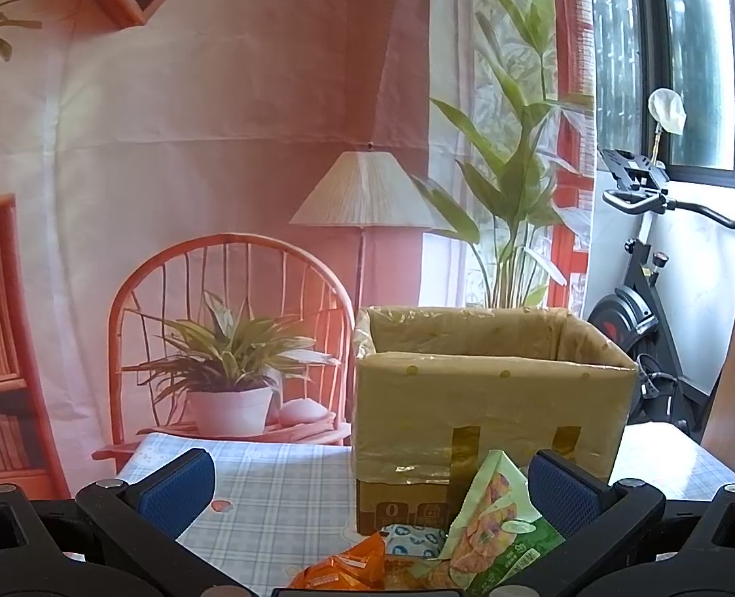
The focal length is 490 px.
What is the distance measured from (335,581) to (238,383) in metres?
0.458

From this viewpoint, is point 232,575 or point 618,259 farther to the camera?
point 618,259

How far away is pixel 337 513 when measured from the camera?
543mm

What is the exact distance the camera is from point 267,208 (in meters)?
0.704

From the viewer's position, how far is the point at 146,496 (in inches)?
3.69

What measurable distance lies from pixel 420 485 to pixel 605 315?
1436mm

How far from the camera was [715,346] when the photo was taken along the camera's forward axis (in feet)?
4.389

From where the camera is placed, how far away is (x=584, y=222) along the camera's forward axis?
902mm

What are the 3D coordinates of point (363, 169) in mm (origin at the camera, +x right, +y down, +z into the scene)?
(-6, -200, 737)

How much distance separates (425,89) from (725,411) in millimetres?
750

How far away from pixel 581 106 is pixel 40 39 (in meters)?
0.949

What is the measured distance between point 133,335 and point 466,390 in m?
0.505

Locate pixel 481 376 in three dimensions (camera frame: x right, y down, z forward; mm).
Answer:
(107, 72, 446)

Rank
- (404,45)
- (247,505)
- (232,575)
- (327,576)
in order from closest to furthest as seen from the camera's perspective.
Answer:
(327,576), (232,575), (247,505), (404,45)

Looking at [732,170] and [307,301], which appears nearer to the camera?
[307,301]

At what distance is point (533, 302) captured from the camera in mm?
899

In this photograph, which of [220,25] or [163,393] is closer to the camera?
[220,25]

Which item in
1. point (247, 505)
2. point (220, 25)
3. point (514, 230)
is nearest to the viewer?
point (247, 505)

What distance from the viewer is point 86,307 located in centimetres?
64.4

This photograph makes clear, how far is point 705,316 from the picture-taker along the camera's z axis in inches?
55.23

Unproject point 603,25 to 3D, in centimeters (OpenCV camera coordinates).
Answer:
(105.9, -126.2, 177.3)

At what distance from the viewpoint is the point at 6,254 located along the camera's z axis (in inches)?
22.55

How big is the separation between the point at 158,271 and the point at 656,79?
6.932ft
